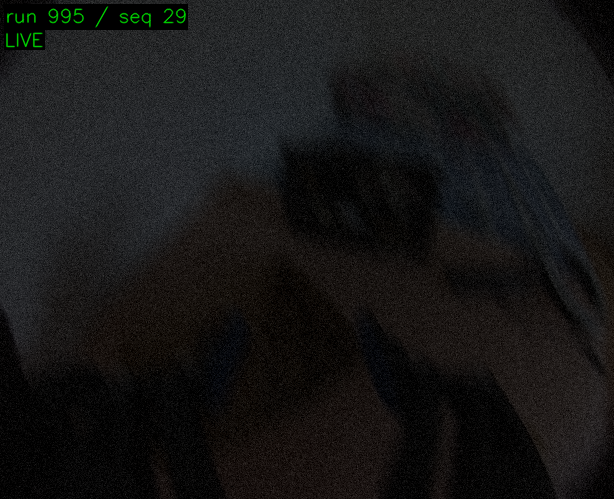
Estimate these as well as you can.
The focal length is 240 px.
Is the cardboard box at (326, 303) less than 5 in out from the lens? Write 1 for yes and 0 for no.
0

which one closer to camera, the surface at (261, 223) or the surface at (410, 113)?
I'd say the surface at (261, 223).

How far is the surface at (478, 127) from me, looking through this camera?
24.0 in or so.

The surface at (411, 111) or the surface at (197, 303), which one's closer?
The surface at (197, 303) is nearer the lens.

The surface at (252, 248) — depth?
It's about 15.4 in away.

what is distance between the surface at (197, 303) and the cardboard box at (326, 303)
That's roughly 6.2 in.

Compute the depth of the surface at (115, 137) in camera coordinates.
I'd estimate 10.7 in.

